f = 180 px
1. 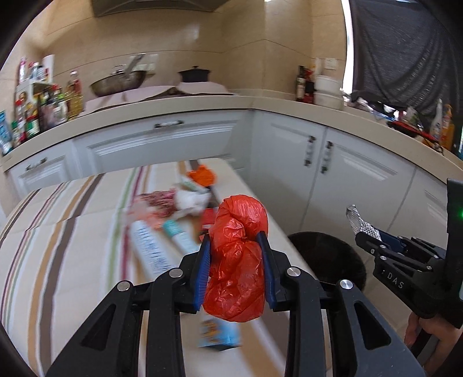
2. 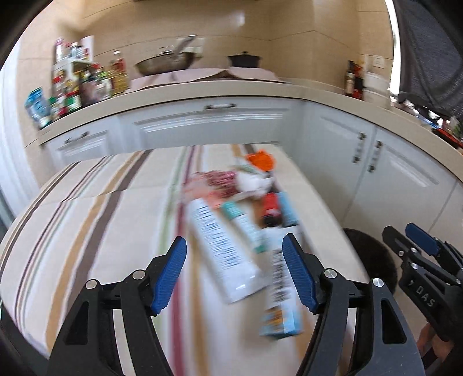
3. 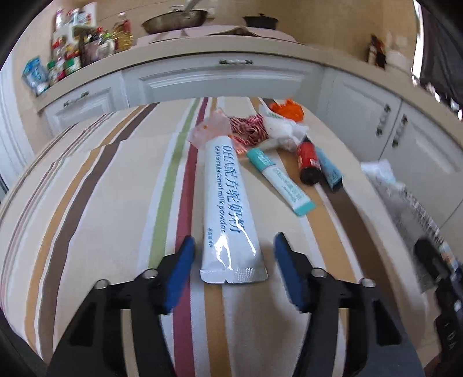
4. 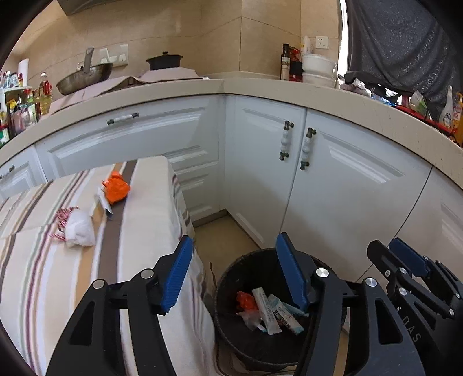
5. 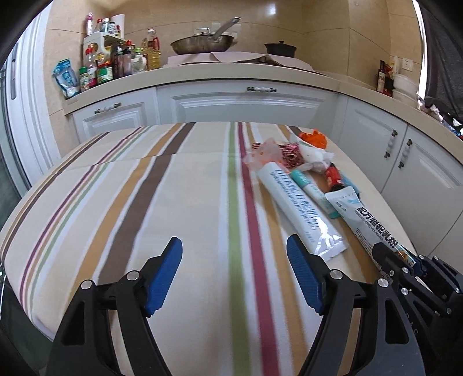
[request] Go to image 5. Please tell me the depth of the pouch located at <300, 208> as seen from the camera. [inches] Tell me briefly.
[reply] Estimated at 6.8 inches.
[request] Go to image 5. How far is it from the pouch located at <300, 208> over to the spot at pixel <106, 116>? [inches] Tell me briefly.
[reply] roughly 28.2 inches
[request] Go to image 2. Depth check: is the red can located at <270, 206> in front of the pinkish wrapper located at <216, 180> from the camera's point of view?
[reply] Yep.
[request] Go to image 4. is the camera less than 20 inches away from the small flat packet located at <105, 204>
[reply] Yep.
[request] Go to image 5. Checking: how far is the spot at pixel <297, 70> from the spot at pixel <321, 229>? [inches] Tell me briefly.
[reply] Estimated: 26.6 inches.
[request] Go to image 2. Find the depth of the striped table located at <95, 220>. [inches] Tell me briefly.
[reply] About 9.1 inches from the camera.
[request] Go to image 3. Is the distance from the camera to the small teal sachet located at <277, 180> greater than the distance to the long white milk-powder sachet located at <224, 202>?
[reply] Yep.
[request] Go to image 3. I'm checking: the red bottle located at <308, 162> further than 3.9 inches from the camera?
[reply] Yep.
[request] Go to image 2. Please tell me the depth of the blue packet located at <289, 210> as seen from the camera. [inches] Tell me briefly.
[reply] Estimated at 9.7 inches.
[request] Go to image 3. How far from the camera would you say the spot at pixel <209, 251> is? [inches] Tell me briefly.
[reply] Estimated at 4.2 inches.
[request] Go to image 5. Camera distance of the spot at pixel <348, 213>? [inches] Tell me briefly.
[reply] Depth: 6.5 inches.
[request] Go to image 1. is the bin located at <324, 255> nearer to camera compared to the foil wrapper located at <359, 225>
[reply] Nope.
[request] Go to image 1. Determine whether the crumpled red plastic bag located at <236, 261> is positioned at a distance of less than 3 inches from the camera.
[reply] Nope.
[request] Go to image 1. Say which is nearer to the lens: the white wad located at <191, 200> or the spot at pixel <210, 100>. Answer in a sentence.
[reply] The white wad located at <191, 200> is the nearer one.
